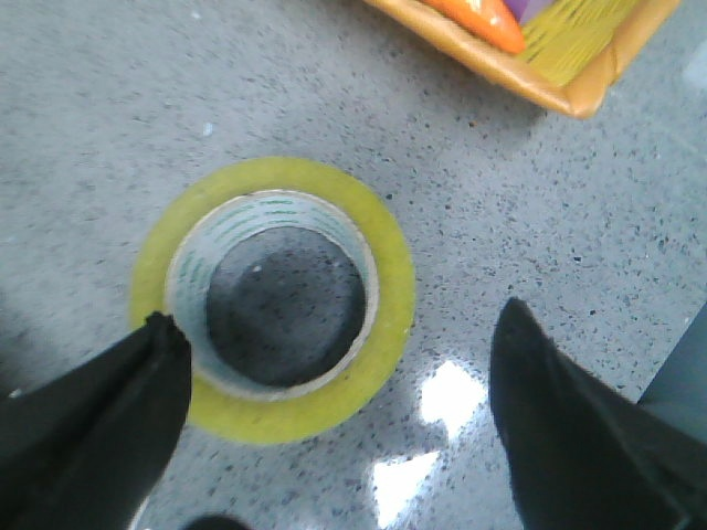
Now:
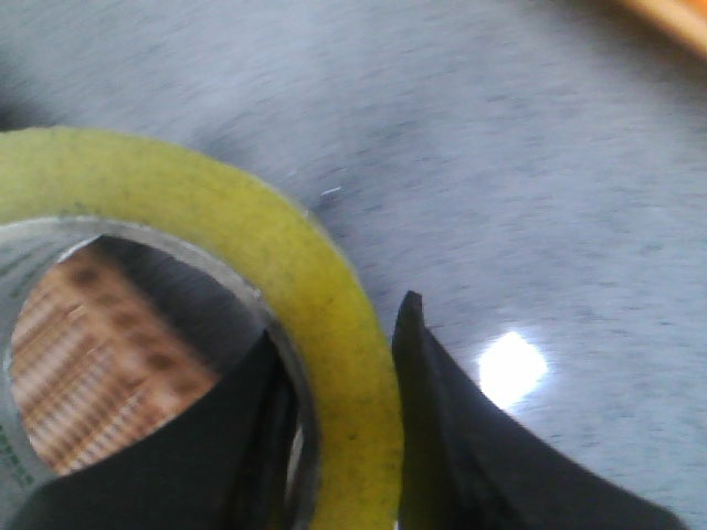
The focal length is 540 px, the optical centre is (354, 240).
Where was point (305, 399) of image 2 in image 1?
moved
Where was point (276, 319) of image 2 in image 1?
moved
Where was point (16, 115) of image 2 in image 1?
out of view
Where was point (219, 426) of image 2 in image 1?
on the gripper
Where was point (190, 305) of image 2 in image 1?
out of view
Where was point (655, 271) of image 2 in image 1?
hidden
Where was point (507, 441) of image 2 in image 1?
on the gripper
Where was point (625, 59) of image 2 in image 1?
[341, 32]
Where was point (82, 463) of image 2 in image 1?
out of view
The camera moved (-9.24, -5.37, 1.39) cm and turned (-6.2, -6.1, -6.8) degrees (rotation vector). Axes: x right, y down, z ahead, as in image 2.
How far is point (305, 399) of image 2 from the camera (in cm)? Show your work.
In image 1: it moved, so can't triangulate
Estimated depth ≈ 9.6 cm
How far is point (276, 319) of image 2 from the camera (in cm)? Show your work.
In image 1: it moved, so can't triangulate
Estimated depth ≈ 9.5 cm
